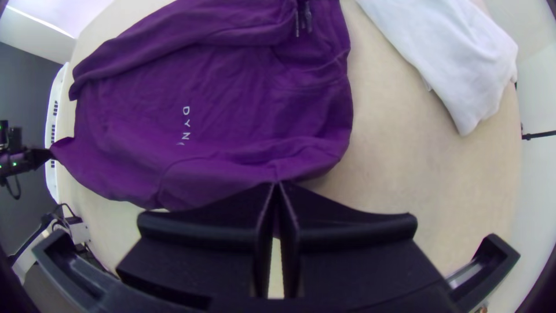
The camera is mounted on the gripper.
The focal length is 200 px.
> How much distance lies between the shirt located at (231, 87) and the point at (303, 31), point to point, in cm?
They're about 10.3 cm apart.
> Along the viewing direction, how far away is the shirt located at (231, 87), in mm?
I'd say 217 mm.
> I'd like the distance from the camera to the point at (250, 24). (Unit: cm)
It's about 19.8 cm away.
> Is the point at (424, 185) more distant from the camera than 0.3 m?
No.
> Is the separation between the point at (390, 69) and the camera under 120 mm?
No.
